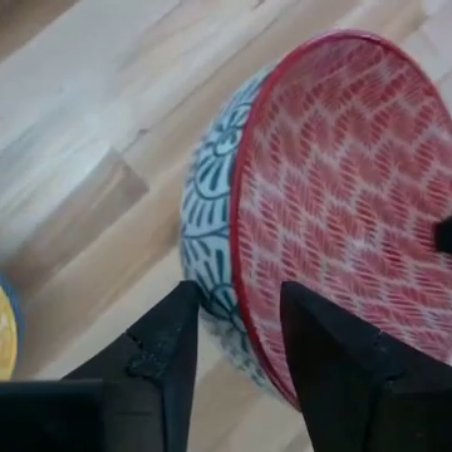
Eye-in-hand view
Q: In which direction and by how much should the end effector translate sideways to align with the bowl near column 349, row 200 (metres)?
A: 0.049 meters right
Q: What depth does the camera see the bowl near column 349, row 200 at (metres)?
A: approximately 0.165 meters
